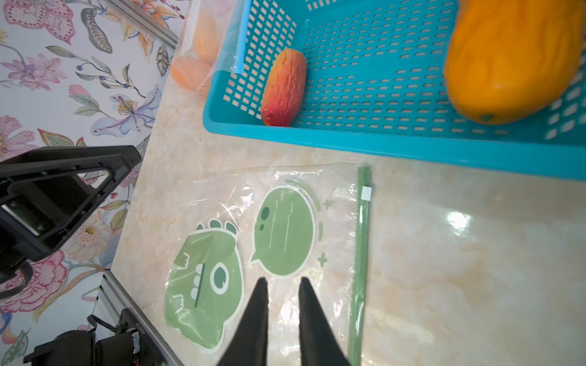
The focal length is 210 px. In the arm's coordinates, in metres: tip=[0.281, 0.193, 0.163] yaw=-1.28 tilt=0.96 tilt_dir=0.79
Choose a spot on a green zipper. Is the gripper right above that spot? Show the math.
Green zipper: at (359, 286)
Going straight down, the gripper lands at: (370, 271)
Error right in the picture ≈ -0.015 m
Error up in the picture ≈ -0.014 m
Picture right, in the arm's axes = (cos(yaw), sin(yaw)) = (cos(-1.28), sin(-1.28)) = (0.287, -0.958)
Picture up, in the arm's axes = (-sin(yaw), cos(yaw)) = (0.958, 0.287)
Move = error right × picture right + error up × picture up = -0.015 × (0.287, -0.958) + (-0.014) × (0.958, 0.287) = (-0.018, 0.010) m
Goal = tip + move = (0.281, 0.193) + (-0.018, 0.010) = (0.263, 0.203) m
Distance to move = √((-0.018)² + 0.010²) = 0.021 m
Lined up (within 0.02 m)? 0.021 ≥ 0.02, so no
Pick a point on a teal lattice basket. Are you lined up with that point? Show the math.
Teal lattice basket: at (377, 107)
Going straight down, the gripper lands at: (370, 271)
Error right in the picture ≈ 0.031 m
Error up in the picture ≈ 0.168 m
Picture right, in the arm's axes = (cos(yaw), sin(yaw)) = (cos(-1.28), sin(-1.28)) = (0.287, -0.958)
Picture up, in the arm's axes = (-sin(yaw), cos(yaw)) = (0.958, 0.287)
Move = error right × picture right + error up × picture up = 0.031 × (0.287, -0.958) + 0.168 × (0.958, 0.287) = (0.170, 0.019) m
Goal = tip + move = (0.281, 0.193) + (0.170, 0.019) = (0.451, 0.212) m
Distance to move = √(0.170² + 0.019²) = 0.171 m
Lined up (within 0.02 m)? 0.171 ≥ 0.02, so no
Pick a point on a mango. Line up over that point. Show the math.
Mango: at (285, 83)
Going straight down, the gripper lands at: (370, 271)
Error right in the picture ≈ -0.067 m
Error up in the picture ≈ 0.215 m
Picture right, in the arm's axes = (cos(yaw), sin(yaw)) = (cos(-1.28), sin(-1.28)) = (0.287, -0.958)
Picture up, in the arm's axes = (-sin(yaw), cos(yaw)) = (0.958, 0.287)
Move = error right × picture right + error up × picture up = -0.067 × (0.287, -0.958) + 0.215 × (0.958, 0.287) = (0.187, 0.126) m
Goal = tip + move = (0.281, 0.193) + (0.187, 0.126) = (0.468, 0.319) m
Distance to move = √(0.187² + 0.126²) = 0.225 m
Lined up to begin with (within 0.02 m)? 0.225 ≥ 0.02, so no
